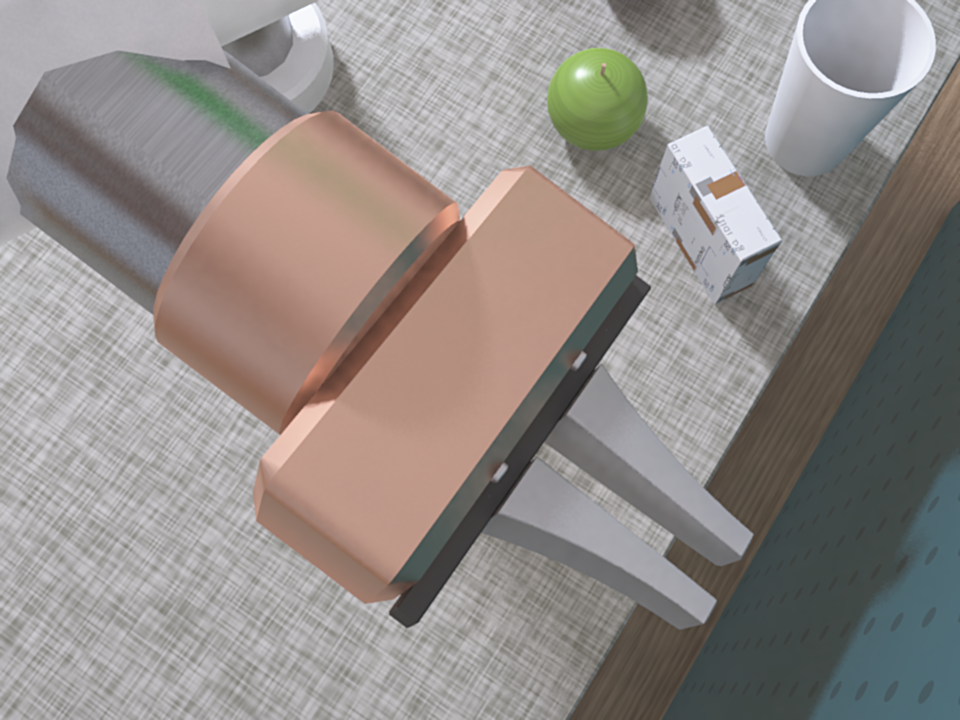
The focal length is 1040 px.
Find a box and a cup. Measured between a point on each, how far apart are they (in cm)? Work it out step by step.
Box: pixel (713, 215), depth ≈ 59.5 cm
Cup: pixel (852, 61), depth ≈ 64.5 cm
Difference across the image ≈ 14.1 cm
Depth difference = 64.5 − 59.5 = 5.0 cm
Total distance = √(difference across the image² + depth difference²) = √(14.1² + 5.0²) = 15.0 cm
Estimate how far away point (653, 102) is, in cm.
69.8
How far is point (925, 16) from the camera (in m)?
0.584
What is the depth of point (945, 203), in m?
1.412
